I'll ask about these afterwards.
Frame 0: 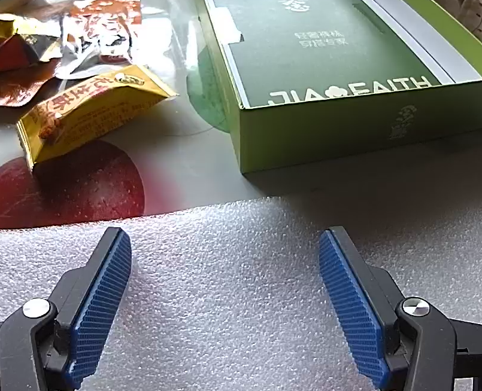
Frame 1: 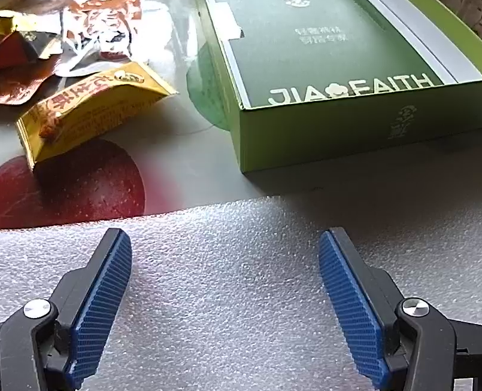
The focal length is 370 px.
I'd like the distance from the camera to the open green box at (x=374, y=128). Roughly 14.9 centimetres from the viewpoint.
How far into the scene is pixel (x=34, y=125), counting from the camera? Its depth is about 14.8 centimetres.
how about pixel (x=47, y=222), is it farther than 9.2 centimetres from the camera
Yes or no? yes
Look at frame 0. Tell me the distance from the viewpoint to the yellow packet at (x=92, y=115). I'd estimate 15.4 centimetres.
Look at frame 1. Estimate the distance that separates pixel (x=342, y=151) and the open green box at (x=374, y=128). approx 1.8 centimetres
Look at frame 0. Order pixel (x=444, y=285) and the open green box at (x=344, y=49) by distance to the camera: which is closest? Pixel (x=444, y=285) is closest.
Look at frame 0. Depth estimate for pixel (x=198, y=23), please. Roughly 22.8 centimetres from the viewpoint.
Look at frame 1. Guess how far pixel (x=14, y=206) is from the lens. Depth: 14.1 centimetres.
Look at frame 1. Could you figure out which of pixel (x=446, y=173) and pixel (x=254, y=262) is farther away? Pixel (x=446, y=173) is farther.
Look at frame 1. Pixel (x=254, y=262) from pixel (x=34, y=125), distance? Roughly 11.5 centimetres.
